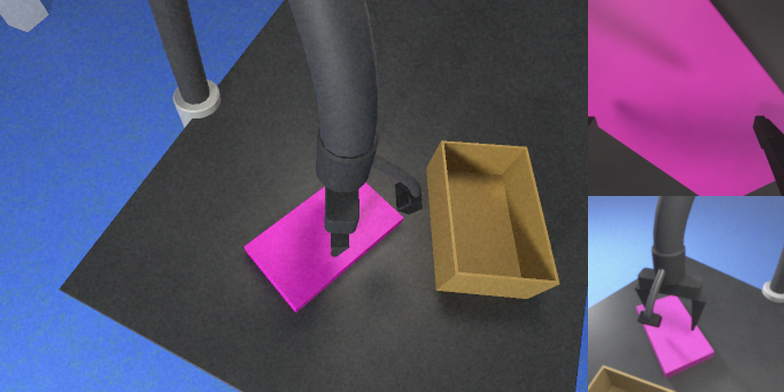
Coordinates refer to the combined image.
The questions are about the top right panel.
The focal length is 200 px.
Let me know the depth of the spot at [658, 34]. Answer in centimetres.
~11.8cm.
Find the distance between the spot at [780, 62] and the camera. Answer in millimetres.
~148mm.
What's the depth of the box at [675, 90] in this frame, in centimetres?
~13.7cm.
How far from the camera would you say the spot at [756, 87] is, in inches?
~5.3in.
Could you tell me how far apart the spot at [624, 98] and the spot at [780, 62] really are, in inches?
~4.7in.
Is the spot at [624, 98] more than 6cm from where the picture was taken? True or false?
True.
